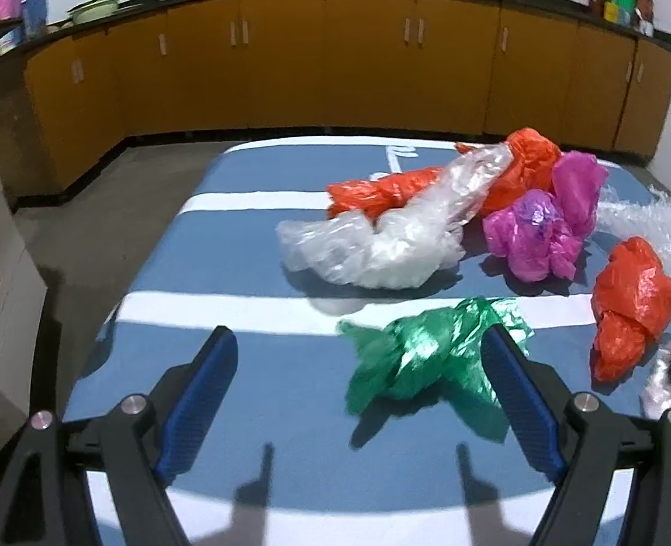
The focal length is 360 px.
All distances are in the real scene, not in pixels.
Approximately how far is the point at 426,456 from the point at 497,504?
0.139 ft

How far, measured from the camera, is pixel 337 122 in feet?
5.026

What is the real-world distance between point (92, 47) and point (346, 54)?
4.041 feet

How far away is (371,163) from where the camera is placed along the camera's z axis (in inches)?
14.12

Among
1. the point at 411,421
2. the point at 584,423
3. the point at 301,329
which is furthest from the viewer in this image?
the point at 301,329

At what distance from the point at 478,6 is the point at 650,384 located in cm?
155.1

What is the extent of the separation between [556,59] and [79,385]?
1832 millimetres

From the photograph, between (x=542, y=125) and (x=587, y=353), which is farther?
(x=542, y=125)

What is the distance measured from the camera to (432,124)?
1.495 meters

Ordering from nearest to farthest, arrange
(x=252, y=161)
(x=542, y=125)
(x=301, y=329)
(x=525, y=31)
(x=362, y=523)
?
(x=362, y=523)
(x=301, y=329)
(x=252, y=161)
(x=525, y=31)
(x=542, y=125)

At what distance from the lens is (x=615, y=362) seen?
5.84 inches

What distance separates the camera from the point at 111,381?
6.90 inches

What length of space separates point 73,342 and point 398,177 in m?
0.974

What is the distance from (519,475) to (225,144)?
1.766 meters

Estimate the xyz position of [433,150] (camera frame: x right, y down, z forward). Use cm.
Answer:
(11.2, -14.0, 38.3)

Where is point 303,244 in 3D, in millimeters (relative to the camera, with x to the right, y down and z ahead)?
(-18, -16, 206)

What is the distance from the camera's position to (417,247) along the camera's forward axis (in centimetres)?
21.0

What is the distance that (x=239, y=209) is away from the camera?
0.303 meters

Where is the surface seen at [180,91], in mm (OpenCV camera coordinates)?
(-761, -842, 1440)

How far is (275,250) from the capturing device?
262 millimetres

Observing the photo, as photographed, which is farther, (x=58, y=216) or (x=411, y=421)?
(x=58, y=216)

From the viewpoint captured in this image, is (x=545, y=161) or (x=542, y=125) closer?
(x=545, y=161)

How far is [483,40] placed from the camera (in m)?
1.191
